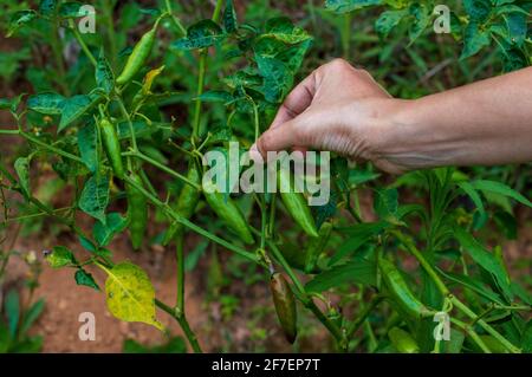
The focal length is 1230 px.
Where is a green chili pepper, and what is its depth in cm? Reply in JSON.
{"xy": [185, 203], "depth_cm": 120.9}
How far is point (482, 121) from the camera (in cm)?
106.8
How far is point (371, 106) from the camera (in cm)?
110.8
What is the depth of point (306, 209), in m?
1.145
